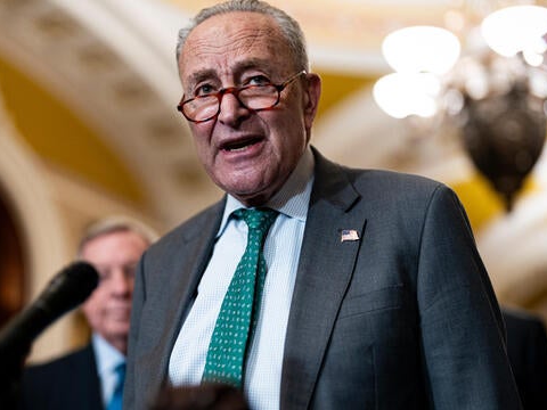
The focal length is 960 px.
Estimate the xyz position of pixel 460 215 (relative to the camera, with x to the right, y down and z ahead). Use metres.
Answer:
(0.30, 0.02, 1.54)

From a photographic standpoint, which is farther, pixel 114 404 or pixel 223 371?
pixel 114 404

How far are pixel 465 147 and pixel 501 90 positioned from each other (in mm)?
408

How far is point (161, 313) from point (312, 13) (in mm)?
6601

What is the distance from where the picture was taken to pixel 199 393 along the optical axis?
973 mm

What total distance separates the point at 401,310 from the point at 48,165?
5.76 metres

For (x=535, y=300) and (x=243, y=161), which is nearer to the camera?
(x=243, y=161)

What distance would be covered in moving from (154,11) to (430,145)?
9.81 feet

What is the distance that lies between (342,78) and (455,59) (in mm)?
2634

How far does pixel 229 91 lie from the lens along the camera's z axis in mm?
1584

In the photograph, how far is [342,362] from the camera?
1425mm

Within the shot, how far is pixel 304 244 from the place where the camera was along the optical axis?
1.58m

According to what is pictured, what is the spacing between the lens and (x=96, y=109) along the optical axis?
291 inches

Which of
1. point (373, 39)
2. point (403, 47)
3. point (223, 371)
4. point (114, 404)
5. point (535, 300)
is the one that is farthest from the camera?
point (535, 300)

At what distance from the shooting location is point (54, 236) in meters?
6.77

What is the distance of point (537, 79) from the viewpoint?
6051 millimetres

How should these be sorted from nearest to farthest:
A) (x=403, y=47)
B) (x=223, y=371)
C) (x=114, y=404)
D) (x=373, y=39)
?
(x=223, y=371)
(x=114, y=404)
(x=403, y=47)
(x=373, y=39)

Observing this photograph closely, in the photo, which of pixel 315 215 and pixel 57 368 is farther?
pixel 57 368

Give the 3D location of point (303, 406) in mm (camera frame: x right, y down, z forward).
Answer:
(44, 295, 1409)

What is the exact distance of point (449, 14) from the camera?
637cm

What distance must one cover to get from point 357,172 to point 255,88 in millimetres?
253

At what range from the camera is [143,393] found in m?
1.62

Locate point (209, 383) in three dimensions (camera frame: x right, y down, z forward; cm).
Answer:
(-7, 19, 101)
